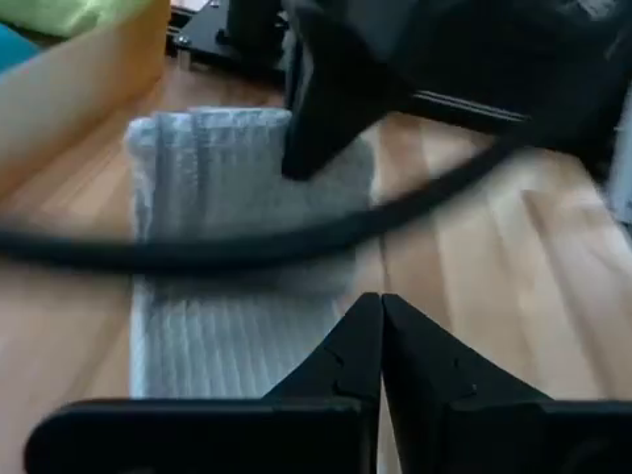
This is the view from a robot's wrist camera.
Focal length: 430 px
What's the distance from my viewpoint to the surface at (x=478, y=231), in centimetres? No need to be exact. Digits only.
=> 32
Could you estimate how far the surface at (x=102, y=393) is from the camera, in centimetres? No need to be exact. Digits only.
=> 19
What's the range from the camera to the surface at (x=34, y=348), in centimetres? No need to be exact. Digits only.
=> 20
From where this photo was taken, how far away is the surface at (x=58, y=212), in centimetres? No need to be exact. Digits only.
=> 26
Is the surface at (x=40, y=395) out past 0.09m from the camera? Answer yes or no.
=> yes
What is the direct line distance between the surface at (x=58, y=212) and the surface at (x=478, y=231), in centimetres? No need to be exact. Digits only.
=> 29
